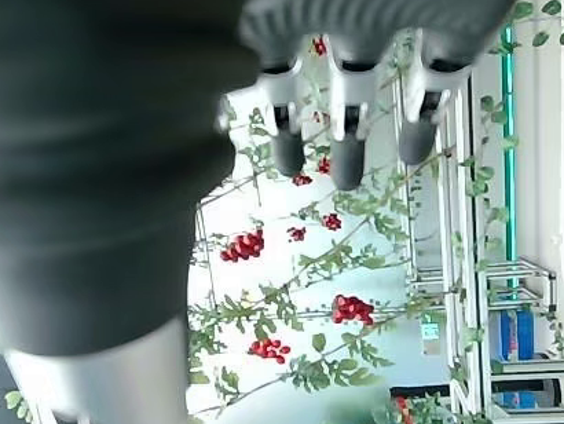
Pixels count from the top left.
Q: Point (460, 62) or point (62, 259): which one is farther away from the camera?
A: point (460, 62)
Q: Distance from camera to point (312, 388): does it exceed 50 centimetres? True or false?
A: True
Q: What depth would a depth sensor at the camera report for point (55, 120) in centimeters? Number only.
A: 5.8
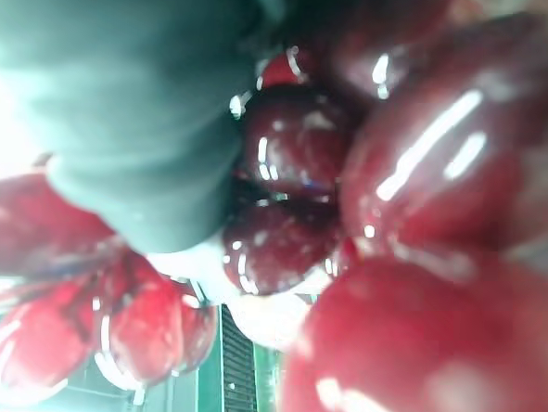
Q: Point (150, 196) or point (111, 236): which one is farther away from the camera?
A: point (111, 236)
Q: Distance from camera to point (229, 83): does it exceed 16 centimetres? True or false?
A: False
Q: What depth would a depth sensor at the camera report for point (308, 215) in centimeters? Number only.
A: 7.9
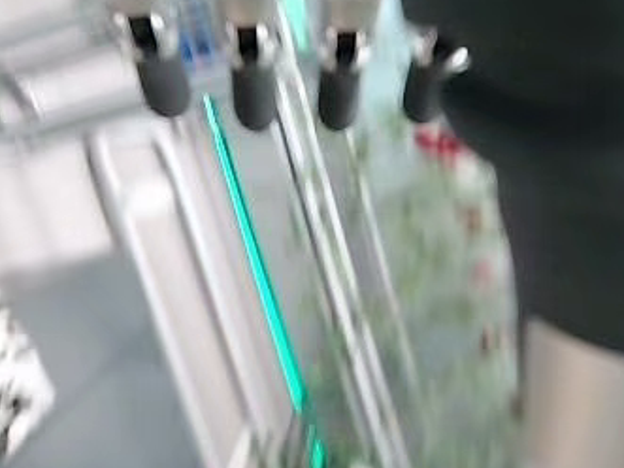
Q: Point (536, 417) or point (530, 327): which one is farther away from the camera?
A: point (536, 417)
Q: Distance from camera to point (549, 136): does it exceed 20 centimetres? True or false?
A: False
Q: What depth would a depth sensor at the camera report for point (146, 459) in centimeters? Number only.
A: 70.4
